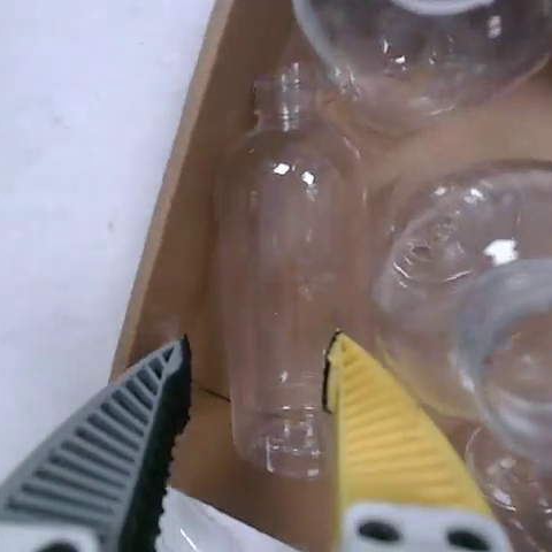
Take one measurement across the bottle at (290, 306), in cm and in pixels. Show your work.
Physical size ≈ 14.0 cm
Endpoints: (290, 66), (290, 475)
Size in the image = 475 - 66 = 409 px
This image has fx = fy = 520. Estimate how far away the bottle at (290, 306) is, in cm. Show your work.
Depth = focal length * physical size / size in the image = 520 * 14.0 / 409 = 17.8 cm
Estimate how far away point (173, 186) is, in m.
0.139
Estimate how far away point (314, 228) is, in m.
0.175
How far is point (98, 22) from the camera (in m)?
0.192
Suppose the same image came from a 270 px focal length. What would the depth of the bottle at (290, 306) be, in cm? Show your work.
Depth = focal length * physical size / size in the image = 270 * 14.0 / 409 = 9.2 cm
